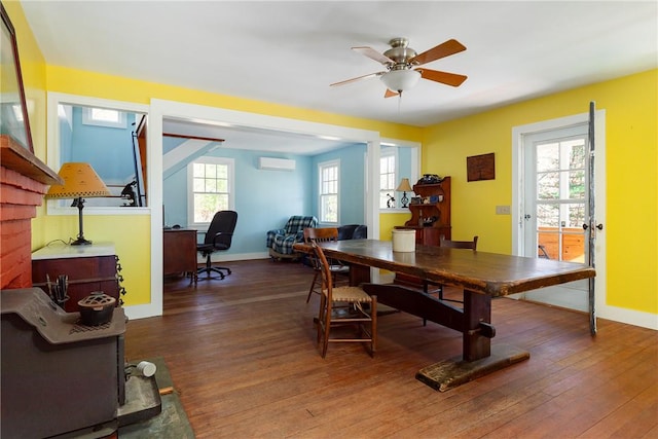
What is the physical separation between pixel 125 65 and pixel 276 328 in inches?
107

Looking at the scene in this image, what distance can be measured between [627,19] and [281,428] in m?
3.34

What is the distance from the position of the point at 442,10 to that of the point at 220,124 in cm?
264

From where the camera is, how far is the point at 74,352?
136 cm

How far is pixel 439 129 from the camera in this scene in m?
5.27

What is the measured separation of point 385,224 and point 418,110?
66.0 inches

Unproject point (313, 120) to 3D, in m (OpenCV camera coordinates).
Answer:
(-0.21, -1.28, 4.52)

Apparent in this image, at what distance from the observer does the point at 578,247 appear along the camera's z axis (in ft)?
12.2

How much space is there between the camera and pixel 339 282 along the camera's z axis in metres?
5.09

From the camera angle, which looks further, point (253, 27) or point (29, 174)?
point (253, 27)

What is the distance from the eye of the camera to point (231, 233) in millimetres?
5500

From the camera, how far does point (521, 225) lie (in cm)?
424

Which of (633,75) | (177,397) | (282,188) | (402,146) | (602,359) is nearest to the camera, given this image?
(177,397)

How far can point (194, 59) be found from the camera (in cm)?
300

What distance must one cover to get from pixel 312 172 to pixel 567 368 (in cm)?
666

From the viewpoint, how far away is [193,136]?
5.96 m

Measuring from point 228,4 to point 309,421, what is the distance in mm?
2475

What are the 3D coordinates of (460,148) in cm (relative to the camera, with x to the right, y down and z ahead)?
(186, -101, 495)

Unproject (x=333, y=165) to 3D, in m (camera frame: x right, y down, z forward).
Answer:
(0.10, -1.19, 7.57)

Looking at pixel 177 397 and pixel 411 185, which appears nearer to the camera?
pixel 177 397

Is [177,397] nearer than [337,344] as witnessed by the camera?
Yes

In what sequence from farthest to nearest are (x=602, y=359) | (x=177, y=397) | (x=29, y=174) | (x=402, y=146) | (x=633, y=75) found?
(x=402, y=146) > (x=633, y=75) > (x=602, y=359) > (x=177, y=397) > (x=29, y=174)

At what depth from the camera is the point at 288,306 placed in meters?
3.78
